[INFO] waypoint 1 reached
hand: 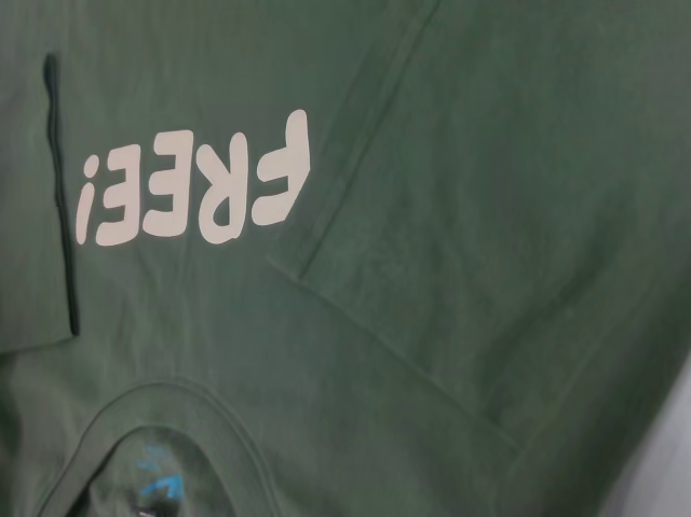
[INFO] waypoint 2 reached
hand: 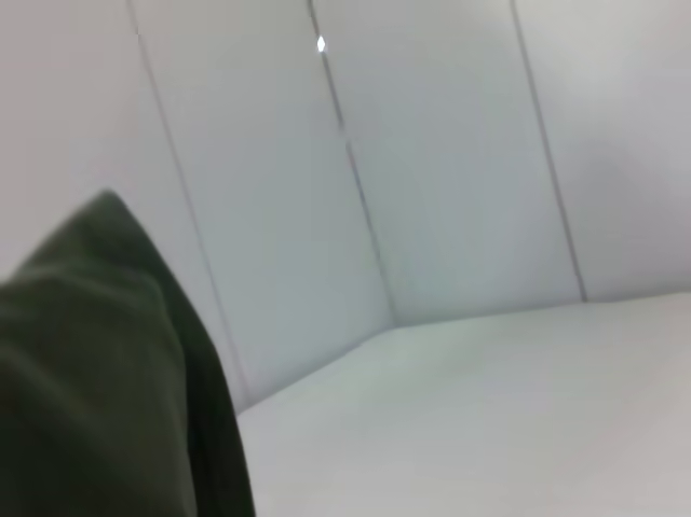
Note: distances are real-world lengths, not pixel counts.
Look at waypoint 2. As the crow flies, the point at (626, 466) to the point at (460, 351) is 476 mm.
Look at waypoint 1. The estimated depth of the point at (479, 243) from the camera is 222 mm.
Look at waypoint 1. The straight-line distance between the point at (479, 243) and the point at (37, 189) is 309 mm.
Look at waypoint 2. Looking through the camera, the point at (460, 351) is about 949 mm away.
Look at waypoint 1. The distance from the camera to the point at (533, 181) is 213 mm.
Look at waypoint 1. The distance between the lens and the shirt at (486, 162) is 224 mm.
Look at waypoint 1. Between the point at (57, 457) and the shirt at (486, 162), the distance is 288 mm.
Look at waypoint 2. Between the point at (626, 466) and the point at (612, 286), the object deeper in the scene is the point at (612, 286).
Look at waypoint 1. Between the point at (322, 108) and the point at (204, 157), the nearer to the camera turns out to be the point at (322, 108).
